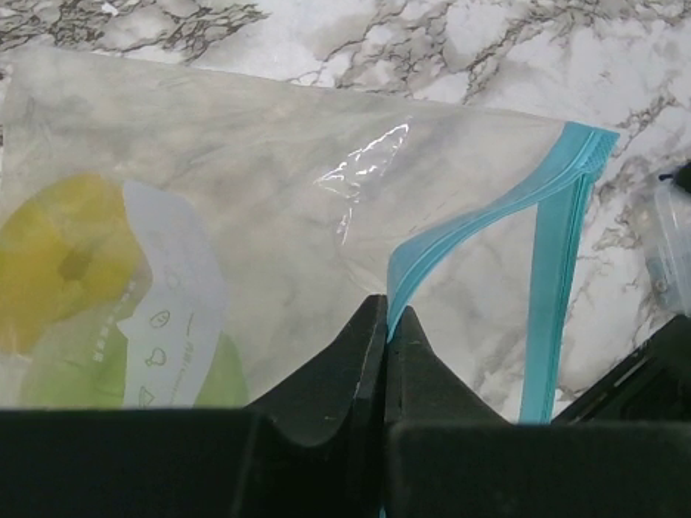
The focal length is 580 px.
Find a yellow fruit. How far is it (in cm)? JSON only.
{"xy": [64, 254], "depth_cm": 29.3}
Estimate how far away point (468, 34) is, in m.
0.46
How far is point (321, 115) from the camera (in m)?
0.39
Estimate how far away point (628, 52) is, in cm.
56.1
